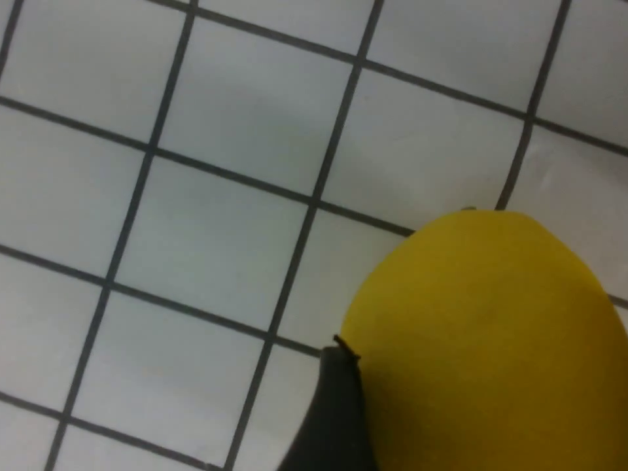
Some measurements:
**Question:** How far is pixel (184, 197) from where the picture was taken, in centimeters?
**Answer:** 16.1 centimeters

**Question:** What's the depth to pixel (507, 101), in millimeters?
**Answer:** 163 millimeters

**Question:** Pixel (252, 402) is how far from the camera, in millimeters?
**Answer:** 160 millimeters

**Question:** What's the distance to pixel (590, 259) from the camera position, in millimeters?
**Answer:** 162 millimeters

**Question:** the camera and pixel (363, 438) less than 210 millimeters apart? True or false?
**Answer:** true

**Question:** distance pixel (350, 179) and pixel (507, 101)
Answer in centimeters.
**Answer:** 4.7 centimeters

